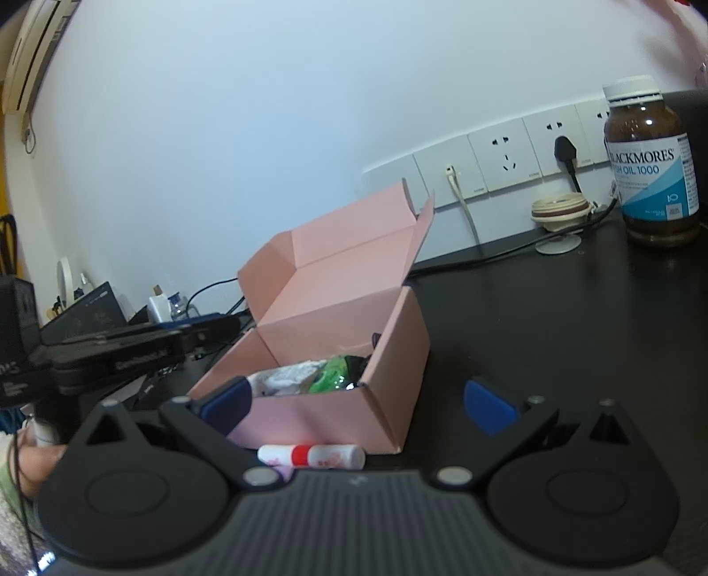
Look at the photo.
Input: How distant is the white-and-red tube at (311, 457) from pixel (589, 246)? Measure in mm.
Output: Roughly 346 mm
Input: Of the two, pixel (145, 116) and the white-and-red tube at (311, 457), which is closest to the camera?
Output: The white-and-red tube at (311, 457)
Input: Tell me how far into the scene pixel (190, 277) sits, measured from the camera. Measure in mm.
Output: Roughly 732 mm
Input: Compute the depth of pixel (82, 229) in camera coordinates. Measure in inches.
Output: Roughly 34.8 in
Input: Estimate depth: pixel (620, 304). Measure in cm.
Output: Roughly 19.2 cm
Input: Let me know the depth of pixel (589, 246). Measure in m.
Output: Roughly 0.294 m
